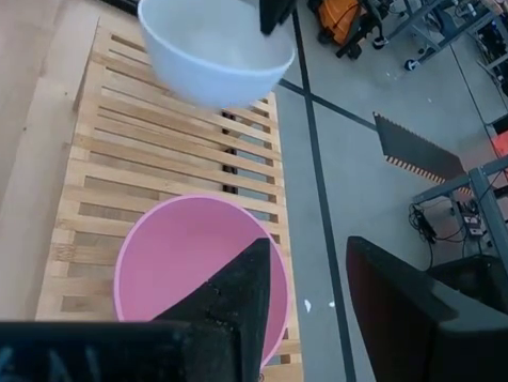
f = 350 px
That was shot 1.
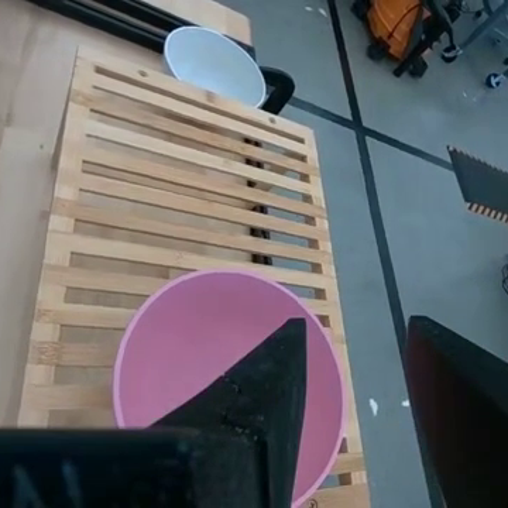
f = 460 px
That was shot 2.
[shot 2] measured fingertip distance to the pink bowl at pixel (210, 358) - 218 mm
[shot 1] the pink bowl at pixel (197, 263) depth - 310 mm
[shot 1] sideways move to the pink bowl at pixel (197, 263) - left: 79 mm
